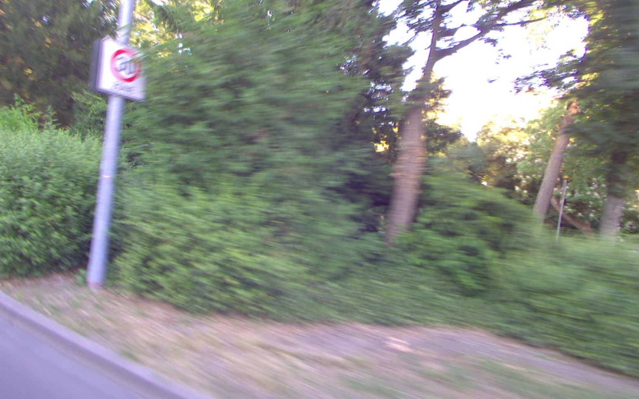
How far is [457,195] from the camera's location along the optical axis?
21.3 ft

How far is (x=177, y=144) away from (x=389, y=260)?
3450 mm

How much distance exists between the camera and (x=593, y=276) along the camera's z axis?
4.92 metres

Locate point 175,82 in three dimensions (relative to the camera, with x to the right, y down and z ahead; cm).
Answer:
(-166, -129, 458)

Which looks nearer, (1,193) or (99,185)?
(1,193)

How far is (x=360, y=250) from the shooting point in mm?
5801

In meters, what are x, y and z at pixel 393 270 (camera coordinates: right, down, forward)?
(1.04, 0.97, 5.91)

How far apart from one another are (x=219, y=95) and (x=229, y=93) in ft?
2.14

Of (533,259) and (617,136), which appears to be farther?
(617,136)

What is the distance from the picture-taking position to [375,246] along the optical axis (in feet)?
20.7

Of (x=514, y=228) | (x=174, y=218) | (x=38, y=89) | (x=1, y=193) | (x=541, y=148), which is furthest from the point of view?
(x=541, y=148)

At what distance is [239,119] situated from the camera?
4.88 m

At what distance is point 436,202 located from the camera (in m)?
6.50

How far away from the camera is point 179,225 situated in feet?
14.4

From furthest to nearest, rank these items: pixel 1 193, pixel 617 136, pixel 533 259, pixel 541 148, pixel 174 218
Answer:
pixel 541 148, pixel 617 136, pixel 533 259, pixel 1 193, pixel 174 218

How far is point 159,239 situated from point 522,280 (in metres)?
4.38

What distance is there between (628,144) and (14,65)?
56.3 feet

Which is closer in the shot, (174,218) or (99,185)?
(174,218)

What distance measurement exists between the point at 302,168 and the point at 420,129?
7.51 ft

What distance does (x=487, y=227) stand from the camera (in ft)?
21.0

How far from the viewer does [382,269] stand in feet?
19.8

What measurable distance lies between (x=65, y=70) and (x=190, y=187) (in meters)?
13.6

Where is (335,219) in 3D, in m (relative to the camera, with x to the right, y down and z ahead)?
(0.20, 0.26, 5.46)
